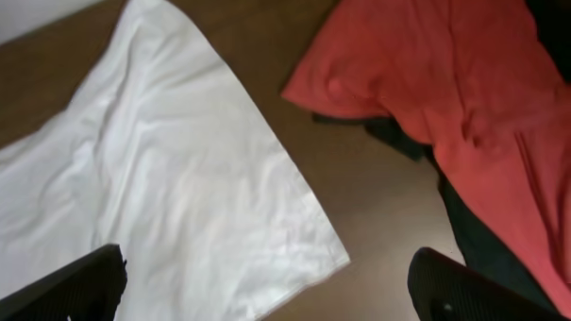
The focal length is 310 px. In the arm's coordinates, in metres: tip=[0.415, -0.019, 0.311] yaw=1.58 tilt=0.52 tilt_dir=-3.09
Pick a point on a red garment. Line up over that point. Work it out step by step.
Red garment: pixel (439, 67)
Going straight down, the gripper lands at: (273, 197)
Error right in the picture ≈ 0.222 m
Error up in the picture ≈ 0.176 m
Picture right, in the arm's axes = (cos(yaw), sin(yaw)) = (cos(1.58), sin(1.58)) = (-0.009, 1.000)
Picture up, in the arm's axes = (-sin(yaw), cos(yaw)) = (-1.000, -0.009)
Move = error right * picture right + error up * picture up = 0.222 * (-0.009, 1.000) + 0.176 * (-1.000, -0.009) = (-0.178, 0.220) m
New position = tip + move = (0.415, -0.019) + (-0.178, 0.220) = (0.237, 0.201) m
Length of the move = sqrt((-0.178)^2 + 0.220^2) = 0.283 m
Lined up before moving (within 0.02 m)? 0.283 >= 0.02, so no
